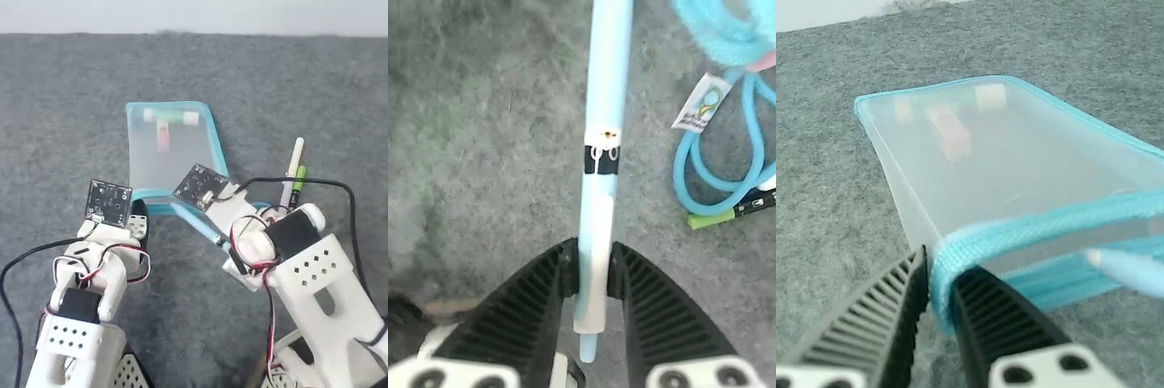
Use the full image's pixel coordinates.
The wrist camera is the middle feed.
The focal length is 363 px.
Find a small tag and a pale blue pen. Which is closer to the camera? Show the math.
Small tag: pixel (701, 103), depth ≈ 19.2 cm
Pale blue pen: pixel (604, 122), depth ≈ 11.4 cm
Depths: 11.4 < 19.2
Answer: pale blue pen
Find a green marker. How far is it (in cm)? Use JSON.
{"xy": [723, 218], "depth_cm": 21.6}
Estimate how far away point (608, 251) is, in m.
0.126
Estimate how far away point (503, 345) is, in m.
0.082
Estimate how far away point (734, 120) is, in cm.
20.8
